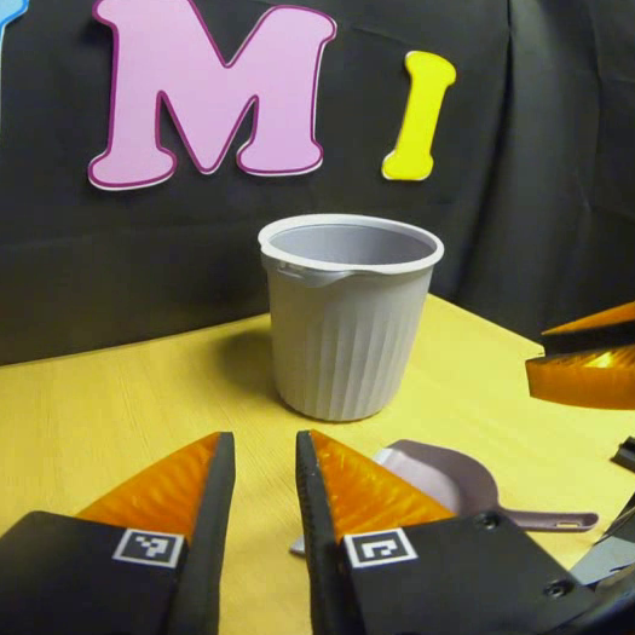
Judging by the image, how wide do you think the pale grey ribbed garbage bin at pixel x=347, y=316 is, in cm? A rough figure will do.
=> 18 cm
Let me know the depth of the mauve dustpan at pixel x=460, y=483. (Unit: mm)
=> 332 mm
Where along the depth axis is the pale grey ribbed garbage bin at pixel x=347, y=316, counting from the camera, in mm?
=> 412 mm
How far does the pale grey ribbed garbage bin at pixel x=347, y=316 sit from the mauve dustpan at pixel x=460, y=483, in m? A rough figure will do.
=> 0.27 m
